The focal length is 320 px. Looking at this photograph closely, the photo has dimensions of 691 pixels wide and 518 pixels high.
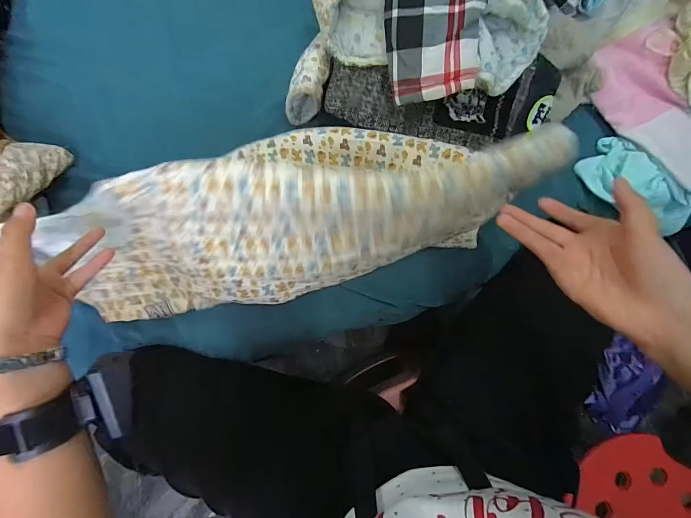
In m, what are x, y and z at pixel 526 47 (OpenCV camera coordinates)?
(0.220, -0.258, 0.393)

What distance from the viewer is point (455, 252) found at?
1.494 feet

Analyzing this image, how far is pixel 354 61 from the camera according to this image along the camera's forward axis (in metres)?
0.408

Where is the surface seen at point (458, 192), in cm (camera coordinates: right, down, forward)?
(13.9, -8.1, 39.6)

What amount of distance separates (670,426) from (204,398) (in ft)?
1.634

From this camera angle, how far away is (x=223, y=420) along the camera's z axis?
1.507 feet

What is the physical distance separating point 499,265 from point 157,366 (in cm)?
50.2

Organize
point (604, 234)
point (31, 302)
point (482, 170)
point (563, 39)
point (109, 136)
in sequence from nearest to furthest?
1. point (31, 302)
2. point (604, 234)
3. point (482, 170)
4. point (563, 39)
5. point (109, 136)

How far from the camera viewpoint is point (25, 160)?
431 mm

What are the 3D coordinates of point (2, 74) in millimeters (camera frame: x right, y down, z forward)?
(-537, -288, 504)

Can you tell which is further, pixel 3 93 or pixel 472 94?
pixel 3 93

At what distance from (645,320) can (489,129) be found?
0.295 metres

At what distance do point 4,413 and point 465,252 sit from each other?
1.596ft

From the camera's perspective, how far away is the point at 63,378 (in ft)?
0.855

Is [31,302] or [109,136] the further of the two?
[109,136]

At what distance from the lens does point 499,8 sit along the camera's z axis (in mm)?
362

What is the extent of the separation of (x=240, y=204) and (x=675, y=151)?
59.1cm

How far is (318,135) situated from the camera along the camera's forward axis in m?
0.408

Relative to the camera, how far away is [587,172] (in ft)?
1.511

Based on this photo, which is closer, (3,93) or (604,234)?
(604,234)

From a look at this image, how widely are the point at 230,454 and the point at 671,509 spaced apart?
80.0 cm

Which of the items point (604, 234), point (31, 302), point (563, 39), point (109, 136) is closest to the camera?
point (31, 302)

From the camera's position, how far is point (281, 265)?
37.3cm
